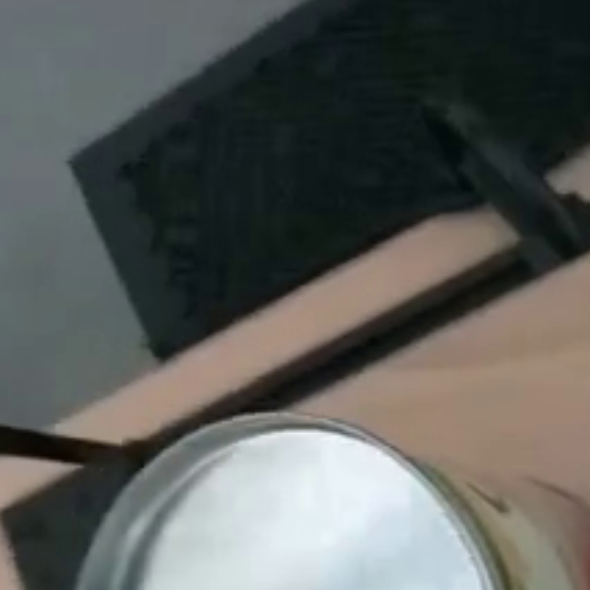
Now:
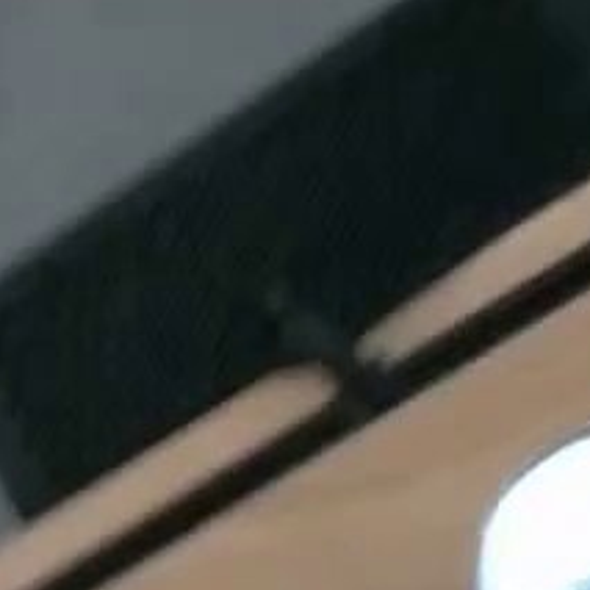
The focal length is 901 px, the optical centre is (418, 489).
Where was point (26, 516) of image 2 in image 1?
[160, 356]
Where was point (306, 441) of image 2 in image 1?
[477, 288]
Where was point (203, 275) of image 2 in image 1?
[361, 113]
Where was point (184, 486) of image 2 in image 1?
[336, 328]
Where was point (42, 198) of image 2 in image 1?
[197, 32]
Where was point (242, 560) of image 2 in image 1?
[398, 415]
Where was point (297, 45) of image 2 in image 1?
out of view
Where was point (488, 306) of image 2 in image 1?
out of view
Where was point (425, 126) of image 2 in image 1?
out of view
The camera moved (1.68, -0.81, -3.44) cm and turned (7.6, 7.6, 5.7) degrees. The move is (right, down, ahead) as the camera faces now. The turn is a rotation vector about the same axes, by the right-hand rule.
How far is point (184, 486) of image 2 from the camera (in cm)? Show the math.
Same point in image 1: (336, 328)
Lens distortion: small
Corrected for the turn = (336, 328) rotated by (-7.6, -7.6, -5.7) degrees = (205, 462)
Disparity in y = 462 - 486 = -24 px
Pixels from centre = 462 - 489 = -27 px
Depth = (focal length · move down - pixels from centre · move ahead) / disparity = (901 · (-0.81) - (-27) · (-3.44)) / (-24) = (-729.81 - 92.88) / (-24) = -822.69 / (-24) = 34.3 cm
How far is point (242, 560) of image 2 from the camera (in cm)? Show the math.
Same point in image 1: (398, 415)
Lens distortion: small
Corrected for the turn = (398, 415) rotated by (-7.6, -7.6, -5.7) degrees = (276, 543)
Disparity in x = 276 - 242 = 34 px
Pixels from centre = 276 - 418 = -142 px
Depth = (focal length · move right - pixels from centre · move ahead) / disparity = (901 · 1.68 - (-142) · (-3.44)) / 34 = (1513.68 - 488.48) / 34 = 1025.2 / 34 = 30.2 cm
